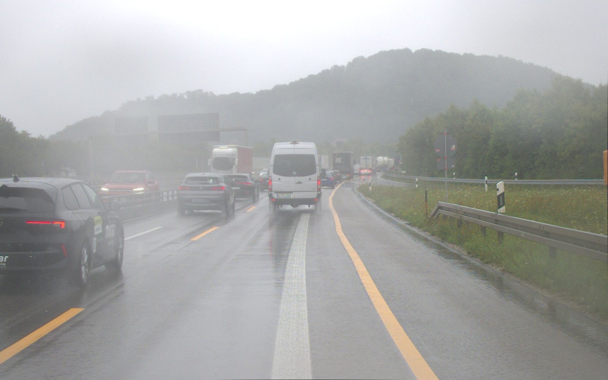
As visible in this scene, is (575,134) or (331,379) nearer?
(331,379)

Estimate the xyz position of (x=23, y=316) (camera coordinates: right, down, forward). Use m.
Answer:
(-3.28, 1.52, 12.78)

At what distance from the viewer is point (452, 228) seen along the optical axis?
24857mm

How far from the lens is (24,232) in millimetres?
12826

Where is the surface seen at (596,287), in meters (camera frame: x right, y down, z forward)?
(3.60, 1.23, 13.25)

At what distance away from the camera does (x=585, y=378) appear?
8.13 metres

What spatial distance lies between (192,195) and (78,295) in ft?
79.5

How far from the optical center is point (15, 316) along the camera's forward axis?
41.9 ft

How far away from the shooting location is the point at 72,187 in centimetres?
1297

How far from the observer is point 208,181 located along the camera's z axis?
125 feet

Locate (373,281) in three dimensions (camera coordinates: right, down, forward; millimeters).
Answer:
(1014, 1330, 15289)

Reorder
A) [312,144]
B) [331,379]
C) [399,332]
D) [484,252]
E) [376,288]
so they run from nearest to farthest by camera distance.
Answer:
[331,379], [399,332], [376,288], [484,252], [312,144]

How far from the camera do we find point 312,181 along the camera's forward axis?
129 feet

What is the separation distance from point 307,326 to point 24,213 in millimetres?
3987

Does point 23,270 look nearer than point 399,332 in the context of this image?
No

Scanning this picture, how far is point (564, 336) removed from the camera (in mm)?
10094

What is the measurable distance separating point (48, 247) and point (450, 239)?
1361cm

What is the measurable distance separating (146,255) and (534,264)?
647 centimetres

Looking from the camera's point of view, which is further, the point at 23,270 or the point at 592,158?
the point at 592,158

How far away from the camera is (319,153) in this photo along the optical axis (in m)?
39.4

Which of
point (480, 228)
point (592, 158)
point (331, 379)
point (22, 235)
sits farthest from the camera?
point (592, 158)

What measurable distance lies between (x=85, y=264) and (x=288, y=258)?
26039 millimetres

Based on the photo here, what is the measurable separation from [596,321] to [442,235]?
14.9m
